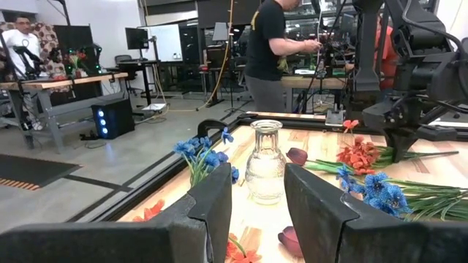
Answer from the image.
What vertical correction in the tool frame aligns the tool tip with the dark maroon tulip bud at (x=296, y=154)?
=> You'd move 165 mm down.
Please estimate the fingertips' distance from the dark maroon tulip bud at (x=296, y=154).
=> 431 mm away.
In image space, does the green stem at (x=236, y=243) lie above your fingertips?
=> No.
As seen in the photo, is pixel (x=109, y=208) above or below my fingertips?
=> In the photo, pixel (x=109, y=208) is below the fingertips.
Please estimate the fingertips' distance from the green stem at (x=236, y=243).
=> 237 mm away.
